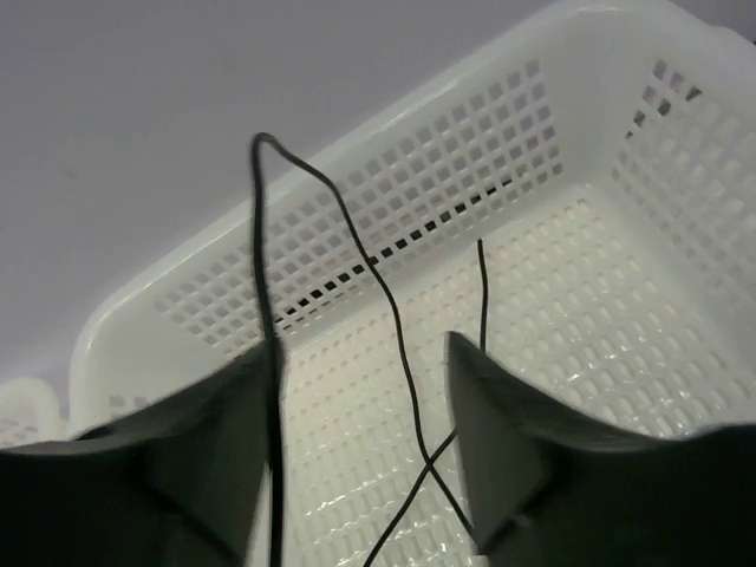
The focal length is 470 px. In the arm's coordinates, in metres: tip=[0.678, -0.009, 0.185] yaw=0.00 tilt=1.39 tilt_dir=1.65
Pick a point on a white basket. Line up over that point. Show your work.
White basket: at (586, 144)
Going straight down, the gripper lands at: (467, 429)
Gap right in the image: about 0.093 m
Gap up in the image: about 0.143 m
Image right, in the arm's axes = (cos(yaw), sin(yaw)) = (cos(0.00), sin(0.00)) = (1.000, 0.000)
Image up, in the arm's axes = (-sin(yaw), cos(yaw)) = (0.000, 1.000)
Move = gap right * image right + gap up * image up = 0.093 * (1.000, 0.000) + 0.143 * (0.000, 1.000) = (0.093, 0.143) m
Goal = tip + move = (0.678, -0.009) + (0.093, 0.143) = (0.771, 0.134) m
Distance to move = sqrt(0.093^2 + 0.143^2) = 0.171 m
Already lined up (within 0.02 m)? 0.171 >= 0.02, so no
